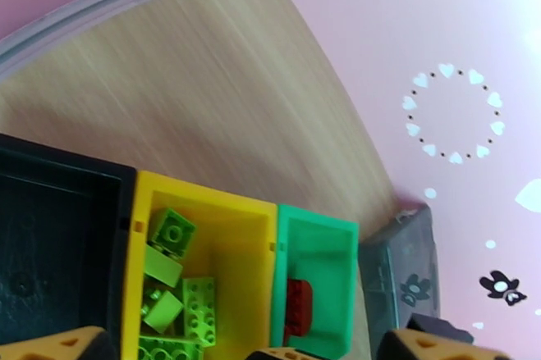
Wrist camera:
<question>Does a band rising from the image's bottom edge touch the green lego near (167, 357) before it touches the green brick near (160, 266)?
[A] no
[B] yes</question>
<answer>[B]</answer>
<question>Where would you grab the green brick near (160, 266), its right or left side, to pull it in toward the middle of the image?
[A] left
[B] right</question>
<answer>[B]</answer>
